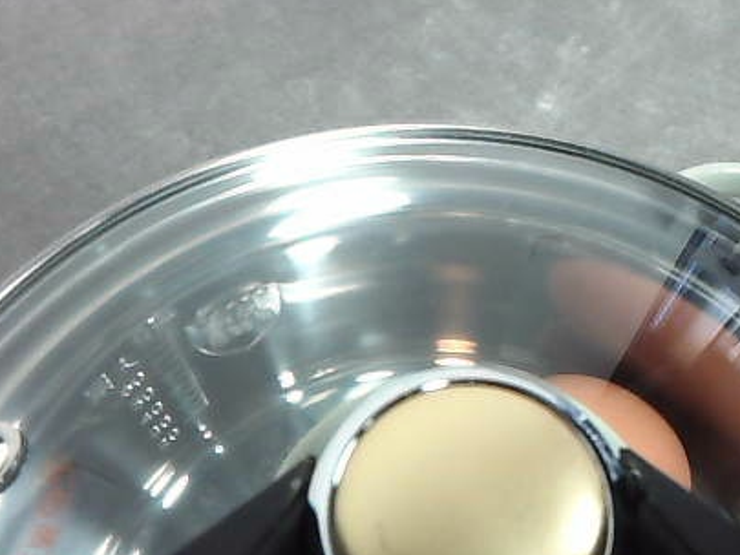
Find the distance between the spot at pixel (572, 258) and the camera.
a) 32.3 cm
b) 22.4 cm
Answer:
b
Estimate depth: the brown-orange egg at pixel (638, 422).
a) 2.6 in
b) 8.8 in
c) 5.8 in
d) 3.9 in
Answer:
b
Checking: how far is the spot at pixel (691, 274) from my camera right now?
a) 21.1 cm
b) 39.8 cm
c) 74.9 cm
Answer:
a
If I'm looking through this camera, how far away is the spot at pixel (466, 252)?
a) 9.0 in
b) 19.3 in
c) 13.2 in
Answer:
a
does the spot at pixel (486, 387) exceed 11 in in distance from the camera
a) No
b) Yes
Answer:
a
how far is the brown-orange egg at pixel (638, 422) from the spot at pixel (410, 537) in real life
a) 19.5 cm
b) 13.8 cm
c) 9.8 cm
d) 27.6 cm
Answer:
b
